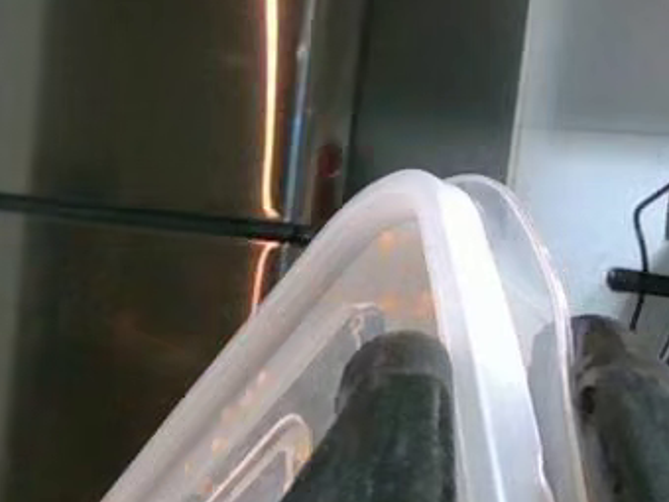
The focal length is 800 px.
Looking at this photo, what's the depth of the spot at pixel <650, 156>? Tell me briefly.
It's 960 millimetres away.
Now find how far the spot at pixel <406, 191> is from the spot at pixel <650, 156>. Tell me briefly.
Around 916 millimetres.
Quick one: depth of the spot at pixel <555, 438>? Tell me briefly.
Close to 81 millimetres.
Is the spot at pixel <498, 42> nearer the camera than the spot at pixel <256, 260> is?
no
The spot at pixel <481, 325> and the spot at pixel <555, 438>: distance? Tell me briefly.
I'd say 17 millimetres.
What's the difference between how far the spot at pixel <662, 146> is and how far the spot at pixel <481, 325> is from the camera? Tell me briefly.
Close to 862 millimetres.
